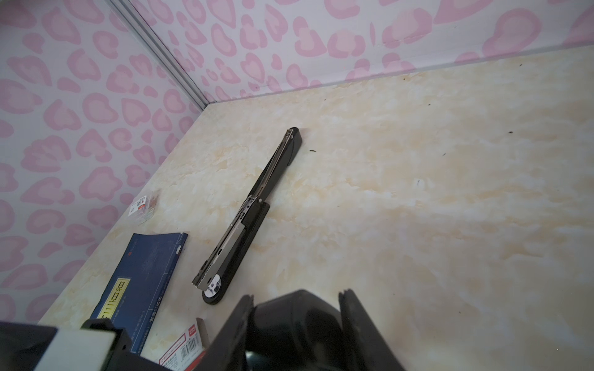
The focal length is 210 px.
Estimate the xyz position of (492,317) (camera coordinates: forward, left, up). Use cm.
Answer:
(16.9, -16.0, -10.0)

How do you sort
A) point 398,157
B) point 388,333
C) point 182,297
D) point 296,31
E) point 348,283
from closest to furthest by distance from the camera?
1. point 388,333
2. point 348,283
3. point 398,157
4. point 182,297
5. point 296,31

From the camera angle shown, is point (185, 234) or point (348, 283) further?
point (185, 234)

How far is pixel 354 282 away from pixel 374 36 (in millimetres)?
393

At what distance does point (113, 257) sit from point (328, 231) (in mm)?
476

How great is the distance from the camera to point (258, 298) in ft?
0.859

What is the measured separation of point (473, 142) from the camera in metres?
0.251

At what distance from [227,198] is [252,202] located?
9.4 cm

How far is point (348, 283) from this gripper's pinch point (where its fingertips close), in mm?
154

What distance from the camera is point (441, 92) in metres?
0.311

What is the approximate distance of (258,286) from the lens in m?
0.271

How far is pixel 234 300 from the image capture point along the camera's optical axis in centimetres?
27.5

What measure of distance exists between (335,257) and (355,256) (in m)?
0.023

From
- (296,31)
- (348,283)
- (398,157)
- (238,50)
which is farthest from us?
(238,50)

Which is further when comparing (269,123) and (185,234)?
(269,123)

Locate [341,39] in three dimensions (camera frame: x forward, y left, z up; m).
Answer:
(0.405, -0.090, 0.268)

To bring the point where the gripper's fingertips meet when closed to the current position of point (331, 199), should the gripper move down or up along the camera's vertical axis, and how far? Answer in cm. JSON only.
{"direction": "up", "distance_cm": 3.3}

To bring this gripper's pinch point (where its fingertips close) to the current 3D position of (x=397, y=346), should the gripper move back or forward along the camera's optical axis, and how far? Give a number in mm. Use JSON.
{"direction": "forward", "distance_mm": 89}

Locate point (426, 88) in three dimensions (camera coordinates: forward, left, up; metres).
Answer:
(0.329, -0.208, 0.146)

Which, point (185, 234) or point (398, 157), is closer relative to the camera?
point (398, 157)

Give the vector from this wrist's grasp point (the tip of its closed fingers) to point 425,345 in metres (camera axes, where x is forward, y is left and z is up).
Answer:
(0.082, -0.112, -0.076)

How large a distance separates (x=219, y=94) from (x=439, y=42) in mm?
604

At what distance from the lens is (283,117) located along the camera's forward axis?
0.458 meters

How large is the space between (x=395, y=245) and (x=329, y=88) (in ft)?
1.098

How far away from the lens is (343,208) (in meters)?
0.279

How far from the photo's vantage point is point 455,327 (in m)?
0.175

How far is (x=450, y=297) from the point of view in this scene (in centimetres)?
18.6
